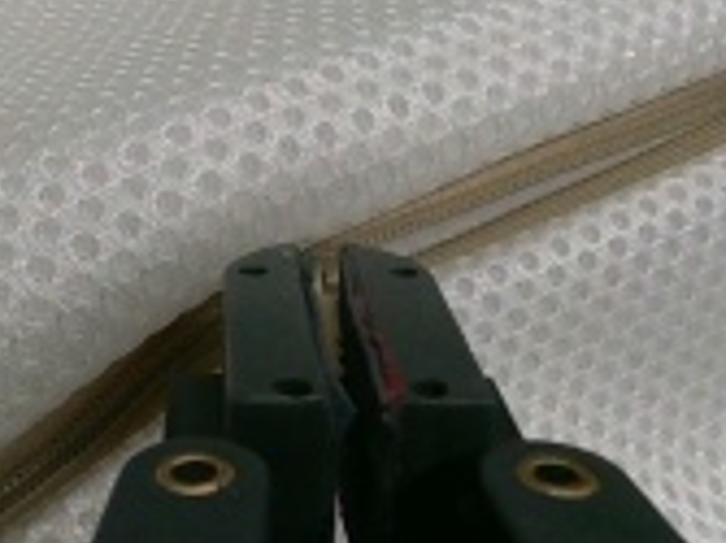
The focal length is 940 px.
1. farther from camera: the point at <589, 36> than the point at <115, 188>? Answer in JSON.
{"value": true}
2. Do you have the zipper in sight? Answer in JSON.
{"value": true}
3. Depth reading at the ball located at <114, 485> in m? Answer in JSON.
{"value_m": null}
